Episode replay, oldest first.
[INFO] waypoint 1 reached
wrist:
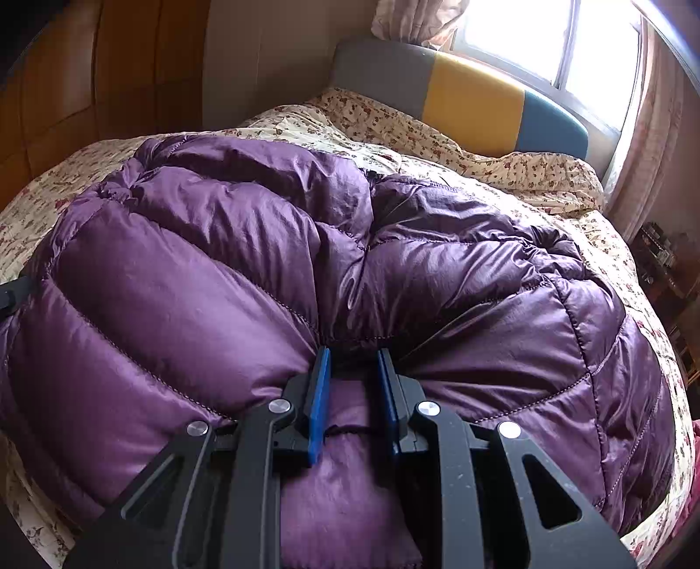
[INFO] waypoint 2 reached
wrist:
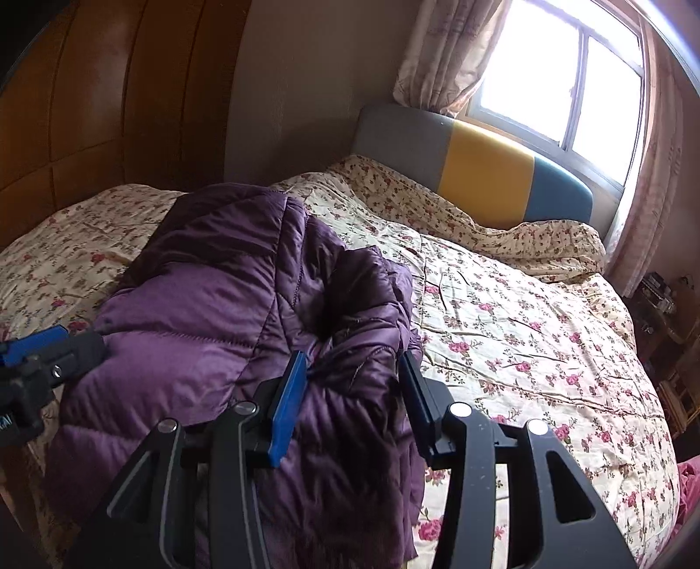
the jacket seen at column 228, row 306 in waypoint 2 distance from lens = 161mm
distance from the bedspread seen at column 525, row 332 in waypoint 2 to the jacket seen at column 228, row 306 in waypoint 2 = 421mm
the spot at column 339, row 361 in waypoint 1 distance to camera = 120mm
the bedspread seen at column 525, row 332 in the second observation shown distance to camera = 367mm
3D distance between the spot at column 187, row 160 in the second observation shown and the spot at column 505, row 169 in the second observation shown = 1502mm
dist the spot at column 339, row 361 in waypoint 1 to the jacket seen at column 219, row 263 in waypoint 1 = 68mm
